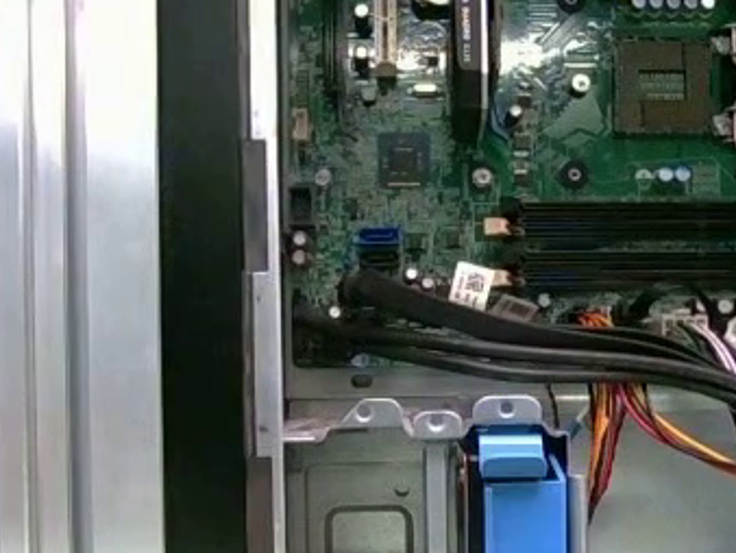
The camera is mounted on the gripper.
Input: The green motherboard at x=541, y=72 is it farther from camera than the surface at x=255, y=83? Answer in JSON.
Output: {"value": true}
Input: Check which of the surface at x=221, y=118 and the surface at x=604, y=14 is farther from the camera. Answer in JSON.
Output: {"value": "surface at x=604, y=14"}
Input: What depth would a depth sensor at the camera report for the surface at x=717, y=220, in cm? Answer in JSON.
Output: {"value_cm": 35.0}
Input: does the camera sit more than 46 centimetres from the surface at x=663, y=547
Answer in JSON.
Output: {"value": false}
